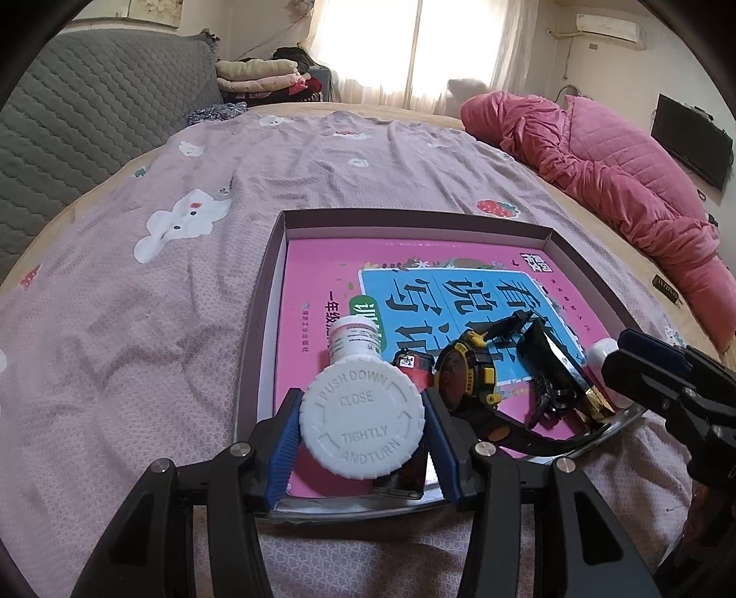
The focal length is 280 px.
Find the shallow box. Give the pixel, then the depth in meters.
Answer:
[258,331], 0.145 meters

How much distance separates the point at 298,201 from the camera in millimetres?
315

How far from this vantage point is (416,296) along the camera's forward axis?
203mm

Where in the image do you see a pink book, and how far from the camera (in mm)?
(460,295), 209 mm

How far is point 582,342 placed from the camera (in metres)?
0.186

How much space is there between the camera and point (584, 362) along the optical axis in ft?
0.559

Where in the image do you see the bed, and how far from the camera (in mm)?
(138, 322), 159 mm

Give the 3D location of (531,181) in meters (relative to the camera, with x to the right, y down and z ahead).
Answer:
(0.344, -0.290, 0.457)

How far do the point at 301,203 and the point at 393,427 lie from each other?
295 mm

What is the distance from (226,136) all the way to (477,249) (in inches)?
24.94

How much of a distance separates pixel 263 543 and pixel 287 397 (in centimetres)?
6.6

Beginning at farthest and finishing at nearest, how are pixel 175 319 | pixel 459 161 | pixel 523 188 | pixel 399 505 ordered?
pixel 459 161 > pixel 523 188 > pixel 175 319 > pixel 399 505

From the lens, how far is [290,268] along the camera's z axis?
212 mm

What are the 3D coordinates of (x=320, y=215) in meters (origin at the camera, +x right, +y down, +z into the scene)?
(-0.039, -0.094, 0.234)

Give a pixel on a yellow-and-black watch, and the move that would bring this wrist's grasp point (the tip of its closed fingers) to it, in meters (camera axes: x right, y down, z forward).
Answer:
[465,377], offset (0.044, -0.010, -0.015)

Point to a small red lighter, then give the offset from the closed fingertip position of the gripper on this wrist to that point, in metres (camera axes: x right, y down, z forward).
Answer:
(412,366), offset (0.025, -0.011, 0.017)

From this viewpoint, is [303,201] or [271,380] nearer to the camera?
[271,380]

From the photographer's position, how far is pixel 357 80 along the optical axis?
1888mm

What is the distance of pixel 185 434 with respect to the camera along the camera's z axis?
4.70 inches

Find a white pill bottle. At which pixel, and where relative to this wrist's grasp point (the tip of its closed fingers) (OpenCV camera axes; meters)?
(361, 426), offset (-0.001, 0.003, -0.033)

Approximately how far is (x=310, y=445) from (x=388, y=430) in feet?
0.095

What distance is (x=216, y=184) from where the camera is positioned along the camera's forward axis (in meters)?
0.326

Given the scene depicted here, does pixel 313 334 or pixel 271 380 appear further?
pixel 313 334
